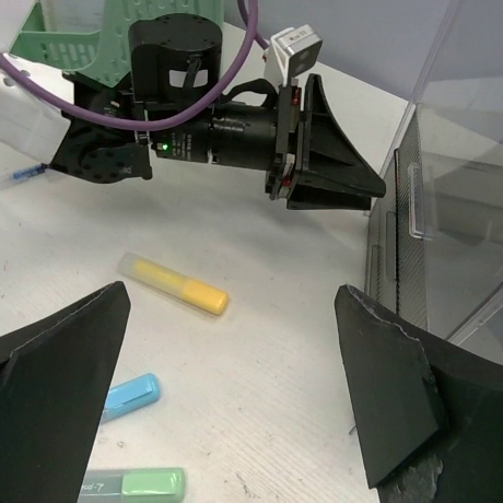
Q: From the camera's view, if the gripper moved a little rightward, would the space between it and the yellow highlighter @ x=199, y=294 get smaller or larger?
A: larger
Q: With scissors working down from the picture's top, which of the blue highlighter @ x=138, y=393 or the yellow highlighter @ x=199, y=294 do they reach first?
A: the yellow highlighter
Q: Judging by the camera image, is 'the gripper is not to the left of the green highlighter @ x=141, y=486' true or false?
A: true
